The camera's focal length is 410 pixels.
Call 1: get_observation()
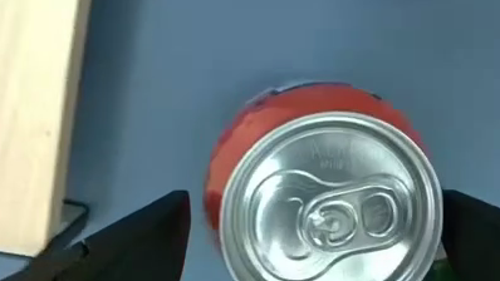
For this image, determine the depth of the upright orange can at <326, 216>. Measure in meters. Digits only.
0.097
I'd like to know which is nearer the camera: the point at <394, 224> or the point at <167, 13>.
point at <394, 224>
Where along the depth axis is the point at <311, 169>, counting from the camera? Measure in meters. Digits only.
0.096
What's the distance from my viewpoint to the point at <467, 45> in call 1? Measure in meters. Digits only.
0.203
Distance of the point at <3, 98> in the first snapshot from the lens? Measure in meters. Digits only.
0.169
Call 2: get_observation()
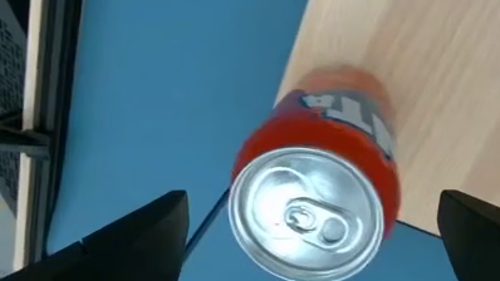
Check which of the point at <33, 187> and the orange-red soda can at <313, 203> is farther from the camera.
point at <33, 187>
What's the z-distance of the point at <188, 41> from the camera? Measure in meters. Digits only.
0.299
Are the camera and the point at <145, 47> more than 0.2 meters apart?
Yes
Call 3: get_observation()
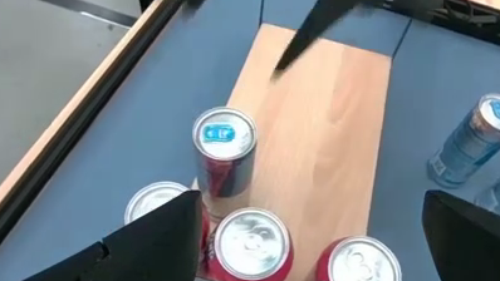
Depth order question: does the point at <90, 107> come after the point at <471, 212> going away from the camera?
Yes
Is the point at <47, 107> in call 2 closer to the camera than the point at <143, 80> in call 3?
Yes
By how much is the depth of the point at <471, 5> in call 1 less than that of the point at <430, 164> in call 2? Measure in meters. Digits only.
0.050
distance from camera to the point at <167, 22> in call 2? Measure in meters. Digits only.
0.298
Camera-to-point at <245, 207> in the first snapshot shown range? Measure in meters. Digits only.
0.097
